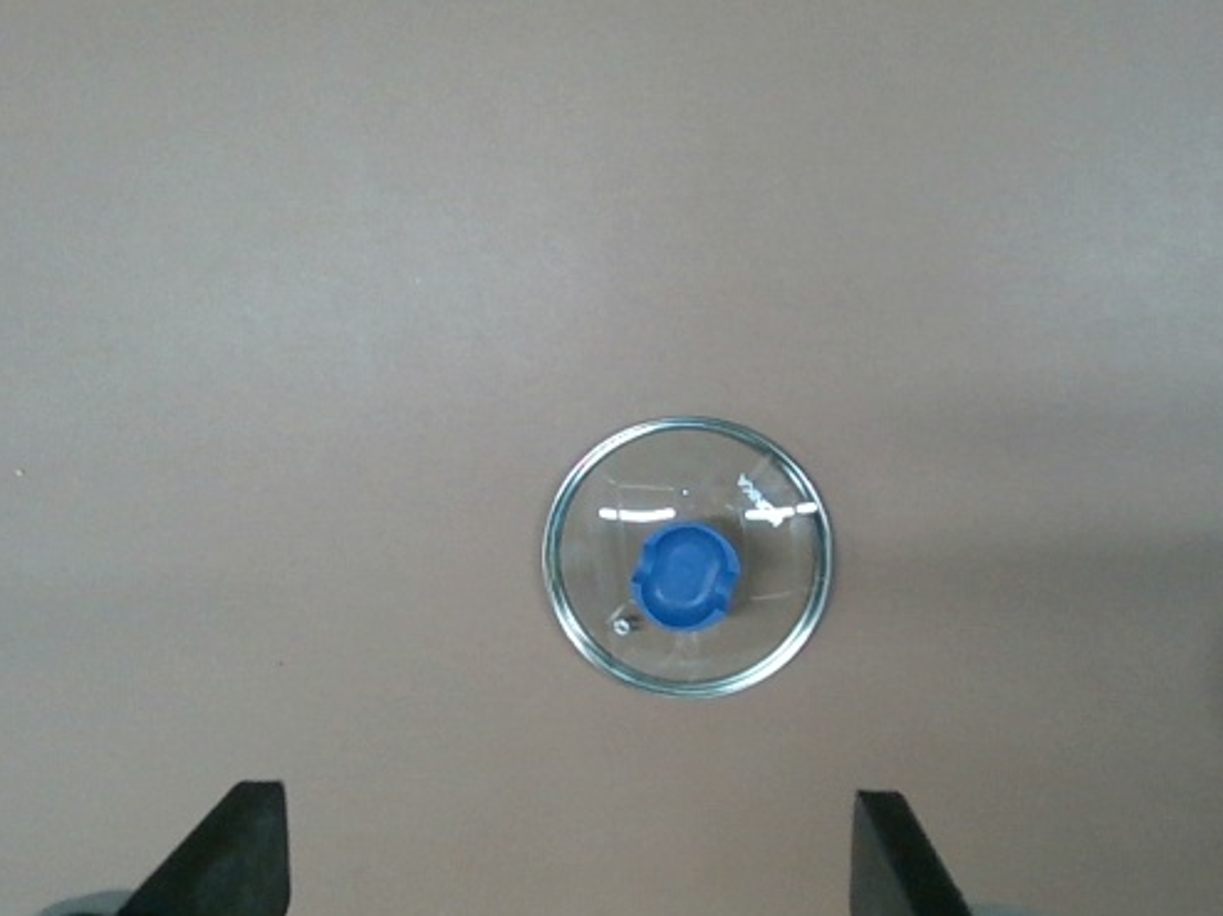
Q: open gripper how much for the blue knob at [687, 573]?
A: 5.3 centimeters
